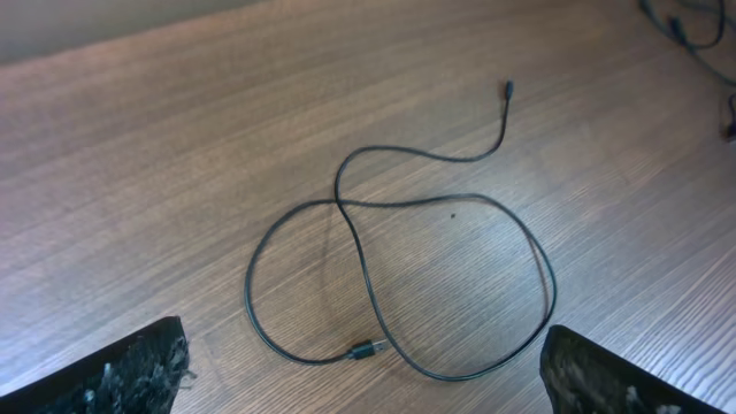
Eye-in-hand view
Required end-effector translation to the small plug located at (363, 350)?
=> Left 0.3 centimeters, then down 16.2 centimeters, then forward 14.8 centimeters
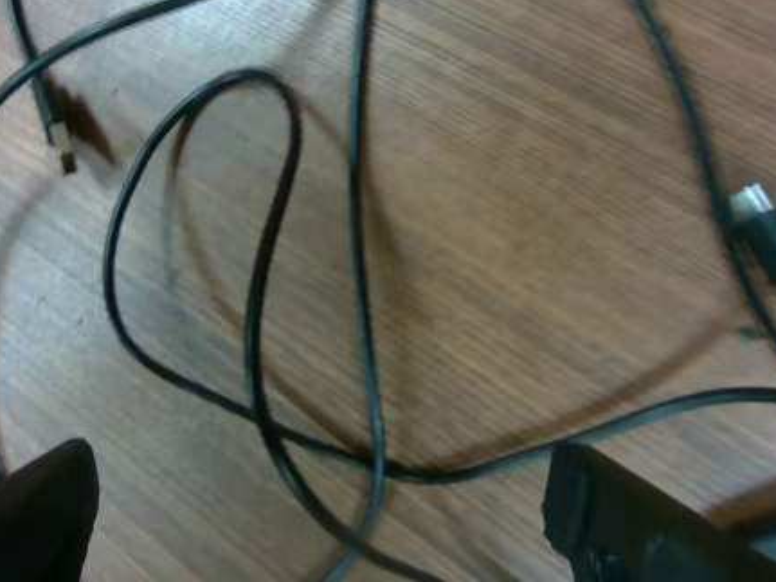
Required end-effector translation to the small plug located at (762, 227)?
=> Right 10.2 centimeters, then up 2.0 centimeters, then forward 5.7 centimeters
